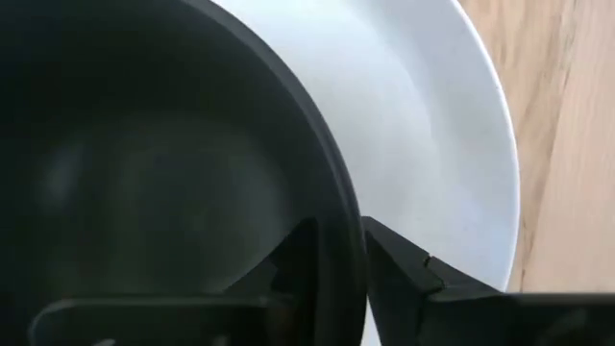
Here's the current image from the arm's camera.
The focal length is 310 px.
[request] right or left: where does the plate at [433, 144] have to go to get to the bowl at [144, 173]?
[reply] left
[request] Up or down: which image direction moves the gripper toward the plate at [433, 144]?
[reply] up
